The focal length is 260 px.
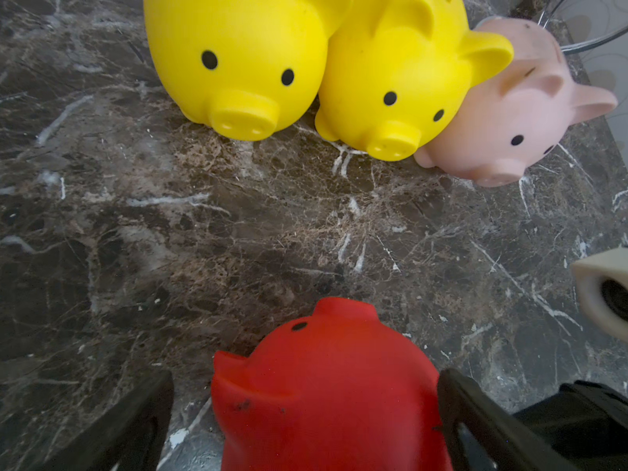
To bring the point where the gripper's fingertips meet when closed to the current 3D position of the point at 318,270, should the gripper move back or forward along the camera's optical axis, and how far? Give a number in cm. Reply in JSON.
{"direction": "forward", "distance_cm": 10.1}

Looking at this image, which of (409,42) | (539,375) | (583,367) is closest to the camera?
(409,42)

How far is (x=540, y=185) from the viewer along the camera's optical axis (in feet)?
1.109

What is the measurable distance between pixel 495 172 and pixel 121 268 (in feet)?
0.872

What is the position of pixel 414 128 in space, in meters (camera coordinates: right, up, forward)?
(0.064, 0.064, 0.171)

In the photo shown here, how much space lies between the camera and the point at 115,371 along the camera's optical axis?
0.137 m

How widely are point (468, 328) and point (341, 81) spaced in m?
0.219

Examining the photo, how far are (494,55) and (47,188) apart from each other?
0.851 feet

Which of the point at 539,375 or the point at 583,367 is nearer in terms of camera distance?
the point at 539,375

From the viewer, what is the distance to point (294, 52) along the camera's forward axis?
0.412ft

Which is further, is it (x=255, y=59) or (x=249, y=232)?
(x=249, y=232)

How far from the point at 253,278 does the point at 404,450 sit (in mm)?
122

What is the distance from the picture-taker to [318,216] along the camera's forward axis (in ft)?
0.676

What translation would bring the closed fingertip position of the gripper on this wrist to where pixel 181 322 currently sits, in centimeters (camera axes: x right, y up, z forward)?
(-7.5, 0.2, 5.9)

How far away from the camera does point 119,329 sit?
0.142 m

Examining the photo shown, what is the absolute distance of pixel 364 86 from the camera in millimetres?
154

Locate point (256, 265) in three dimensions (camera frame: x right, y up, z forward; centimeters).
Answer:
(-3.9, -1.9, 17.9)

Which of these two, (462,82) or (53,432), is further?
(462,82)

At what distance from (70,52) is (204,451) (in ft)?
0.796

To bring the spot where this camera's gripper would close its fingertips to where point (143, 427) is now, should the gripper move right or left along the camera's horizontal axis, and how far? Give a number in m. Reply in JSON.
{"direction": "left", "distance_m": 0.047}

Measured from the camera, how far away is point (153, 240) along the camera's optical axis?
158 millimetres

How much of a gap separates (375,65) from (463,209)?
182mm

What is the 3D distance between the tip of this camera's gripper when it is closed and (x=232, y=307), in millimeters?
87

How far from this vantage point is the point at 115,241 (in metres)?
0.150

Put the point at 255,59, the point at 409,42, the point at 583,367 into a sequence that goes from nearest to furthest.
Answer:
the point at 255,59 < the point at 409,42 < the point at 583,367

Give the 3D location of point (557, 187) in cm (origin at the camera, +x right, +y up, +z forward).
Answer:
(31.2, 5.8, 35.2)

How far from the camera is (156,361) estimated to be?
0.476 feet
